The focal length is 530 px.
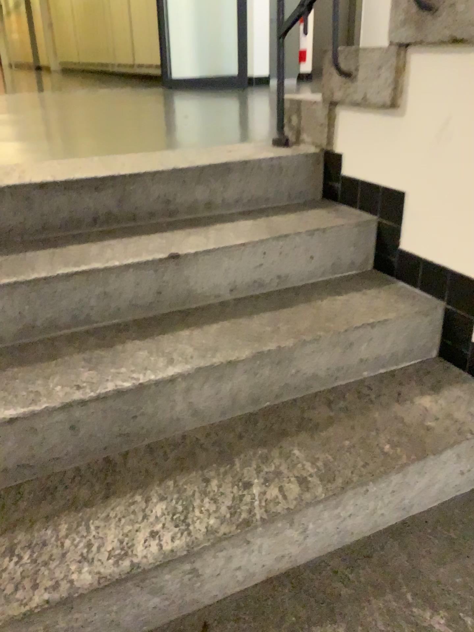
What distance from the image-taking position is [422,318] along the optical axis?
1419 millimetres

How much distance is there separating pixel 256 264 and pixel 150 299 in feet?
1.03

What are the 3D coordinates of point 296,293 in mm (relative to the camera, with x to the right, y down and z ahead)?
(171, -43, 1496)

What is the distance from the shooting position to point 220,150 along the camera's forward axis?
179 cm

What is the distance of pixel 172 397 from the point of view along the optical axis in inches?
45.6

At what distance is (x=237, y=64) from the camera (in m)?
4.62

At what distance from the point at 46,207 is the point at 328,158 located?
912mm

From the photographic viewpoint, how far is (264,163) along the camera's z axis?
67.5 inches

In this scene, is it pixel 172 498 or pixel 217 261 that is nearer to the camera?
pixel 172 498

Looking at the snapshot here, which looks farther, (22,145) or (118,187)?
(22,145)

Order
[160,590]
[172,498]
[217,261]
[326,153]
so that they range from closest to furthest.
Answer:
1. [160,590]
2. [172,498]
3. [217,261]
4. [326,153]

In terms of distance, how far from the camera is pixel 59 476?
1081mm

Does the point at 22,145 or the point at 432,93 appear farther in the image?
the point at 22,145

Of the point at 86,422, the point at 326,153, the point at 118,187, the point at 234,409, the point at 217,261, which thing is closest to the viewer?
the point at 86,422

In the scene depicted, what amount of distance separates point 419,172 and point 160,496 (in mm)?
1030

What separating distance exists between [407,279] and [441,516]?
0.65 meters

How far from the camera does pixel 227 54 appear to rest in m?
4.57

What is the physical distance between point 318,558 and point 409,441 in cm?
31

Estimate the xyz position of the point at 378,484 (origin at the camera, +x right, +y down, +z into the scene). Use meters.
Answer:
(0.29, 0.36, 1.10)

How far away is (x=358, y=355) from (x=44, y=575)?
85 centimetres

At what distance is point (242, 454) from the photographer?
3.71 feet

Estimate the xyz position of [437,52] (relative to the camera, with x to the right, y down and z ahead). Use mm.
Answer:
(483, -618, 1270)

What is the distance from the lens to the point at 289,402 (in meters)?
1.30
